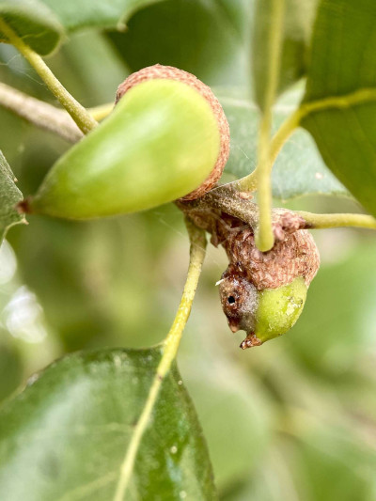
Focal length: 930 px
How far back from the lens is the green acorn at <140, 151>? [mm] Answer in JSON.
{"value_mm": 90}
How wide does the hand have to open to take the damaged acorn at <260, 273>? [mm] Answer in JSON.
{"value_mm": 12}
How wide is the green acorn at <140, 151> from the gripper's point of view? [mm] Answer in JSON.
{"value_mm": 12}
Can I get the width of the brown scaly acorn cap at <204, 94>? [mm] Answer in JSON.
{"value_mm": 14}
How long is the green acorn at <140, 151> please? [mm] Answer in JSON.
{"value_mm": 21}
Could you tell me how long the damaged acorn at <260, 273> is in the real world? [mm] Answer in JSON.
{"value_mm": 17}
